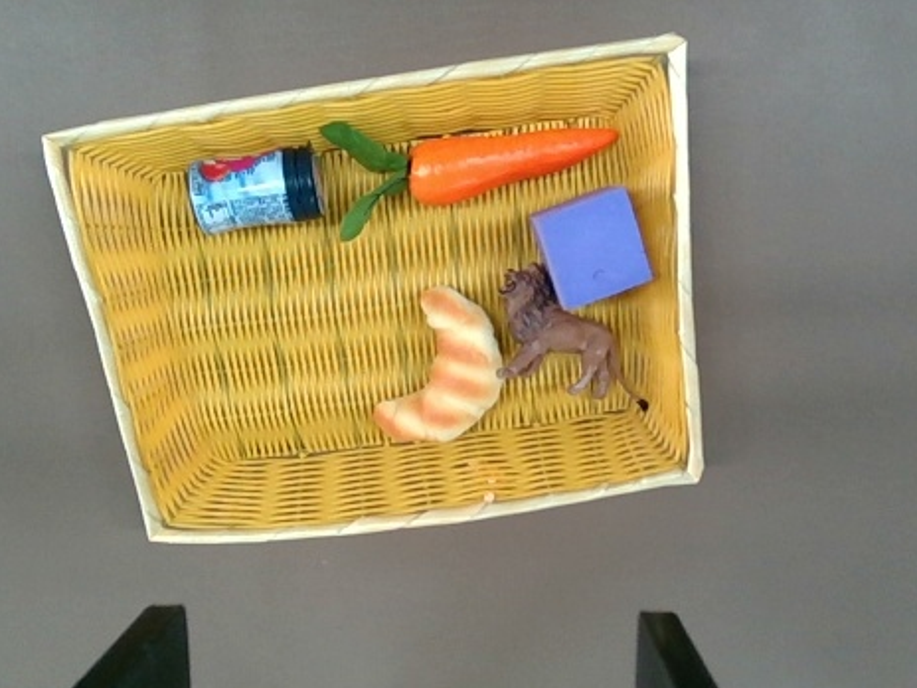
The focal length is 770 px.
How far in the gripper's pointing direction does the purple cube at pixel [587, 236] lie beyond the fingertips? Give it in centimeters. 32.9 centimeters
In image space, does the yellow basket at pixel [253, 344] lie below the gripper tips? no
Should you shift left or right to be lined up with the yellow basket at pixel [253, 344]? left
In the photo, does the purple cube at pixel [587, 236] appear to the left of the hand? no
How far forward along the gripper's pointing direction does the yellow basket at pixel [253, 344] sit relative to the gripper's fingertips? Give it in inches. 15.5 inches
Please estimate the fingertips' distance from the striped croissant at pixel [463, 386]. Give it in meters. 0.365 meters
